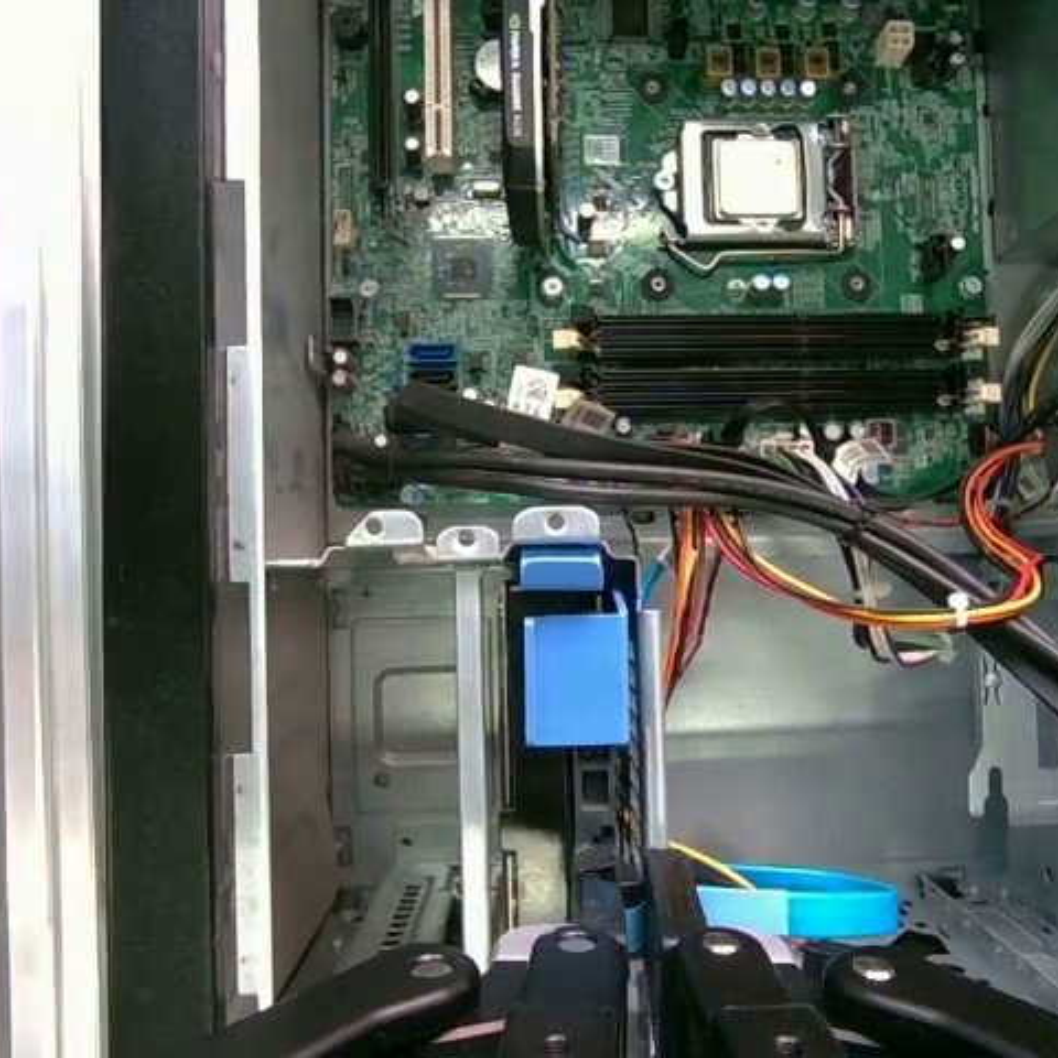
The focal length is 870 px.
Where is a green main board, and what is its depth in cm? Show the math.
Location: (915, 133)
Edge pixels: (331, 218), (984, 202)
Apparent span = sqrt((984 - 331)^2 + (218 - 202)^2) = 653 px
Actual span: about 24.5 cm
Depth = focal length * actual span / apparent span = 870 * 24.5 / 653 = 32.6 cm
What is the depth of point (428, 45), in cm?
31.1
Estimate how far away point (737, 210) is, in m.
0.32
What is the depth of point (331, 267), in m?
0.31
